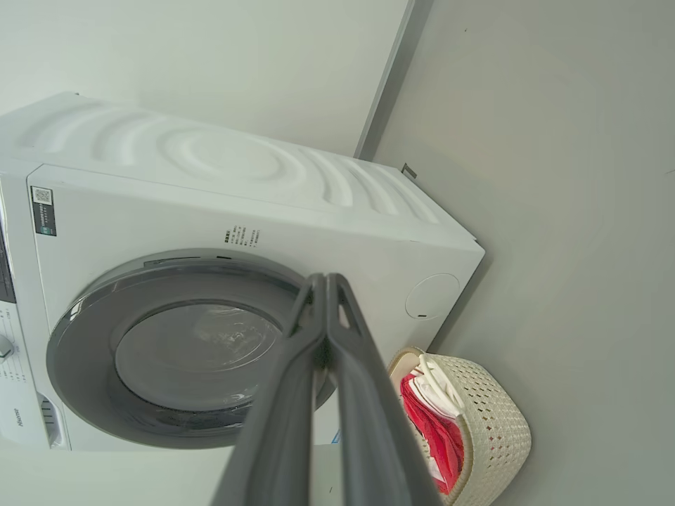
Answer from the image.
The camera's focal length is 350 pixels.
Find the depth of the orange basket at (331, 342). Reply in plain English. I can't find the orange basket in this picture.
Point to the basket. (496, 429)
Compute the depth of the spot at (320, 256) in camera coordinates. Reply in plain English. Approximately 52.3 centimetres.
